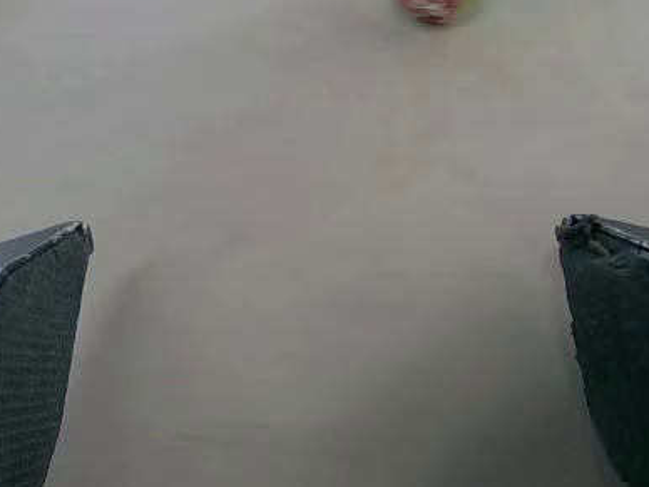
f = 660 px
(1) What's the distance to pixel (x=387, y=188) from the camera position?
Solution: Around 12.5 centimeters
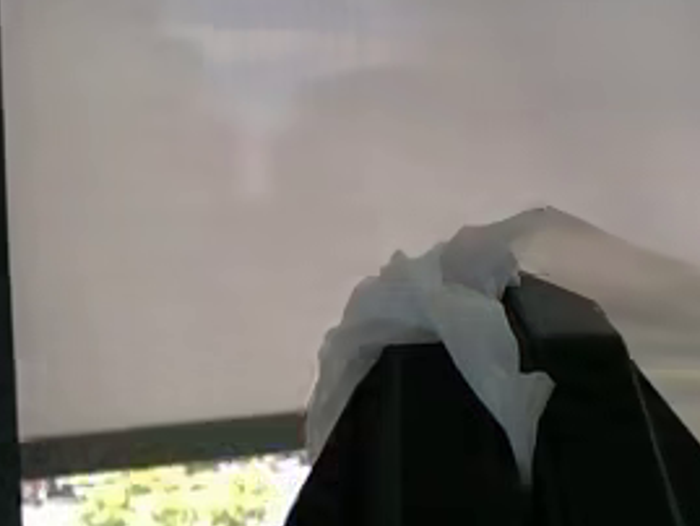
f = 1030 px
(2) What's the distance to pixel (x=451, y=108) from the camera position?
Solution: Around 78.3 centimeters
